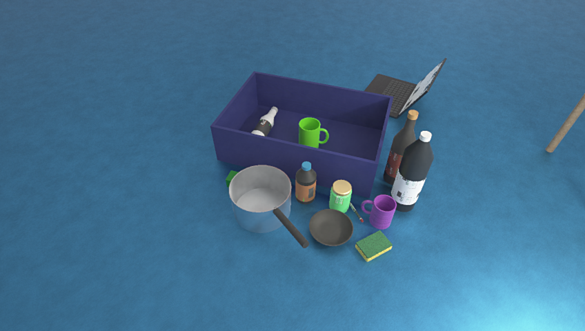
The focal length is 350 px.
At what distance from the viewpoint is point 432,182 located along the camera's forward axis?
4.224 ft

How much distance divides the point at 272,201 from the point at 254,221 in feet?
0.486

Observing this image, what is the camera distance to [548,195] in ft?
4.086

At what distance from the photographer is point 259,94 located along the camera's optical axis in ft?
5.170

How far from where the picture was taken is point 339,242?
109.4 centimetres

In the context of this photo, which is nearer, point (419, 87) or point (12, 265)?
point (12, 265)

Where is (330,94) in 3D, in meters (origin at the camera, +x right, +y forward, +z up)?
(0.160, 1.452, 0.298)

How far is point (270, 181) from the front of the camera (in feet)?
4.046

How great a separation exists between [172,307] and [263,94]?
95.9 centimetres

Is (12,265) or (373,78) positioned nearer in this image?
(12,265)

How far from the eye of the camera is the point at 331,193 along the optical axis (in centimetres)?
114.1

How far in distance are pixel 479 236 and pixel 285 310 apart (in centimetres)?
66.5

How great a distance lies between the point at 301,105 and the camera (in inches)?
60.60

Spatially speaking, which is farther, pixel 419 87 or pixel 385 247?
pixel 419 87

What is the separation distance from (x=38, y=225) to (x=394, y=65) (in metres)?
1.742

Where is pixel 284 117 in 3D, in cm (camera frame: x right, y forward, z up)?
(-3.5, 155.3, 21.4)

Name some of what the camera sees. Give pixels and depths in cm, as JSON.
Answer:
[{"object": "bottle", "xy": [305, 184], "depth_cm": 113.8}, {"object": "mug", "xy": [378, 215], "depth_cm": 110.0}, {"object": "sponge", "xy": [373, 245], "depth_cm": 107.0}]

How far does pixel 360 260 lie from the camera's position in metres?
1.062
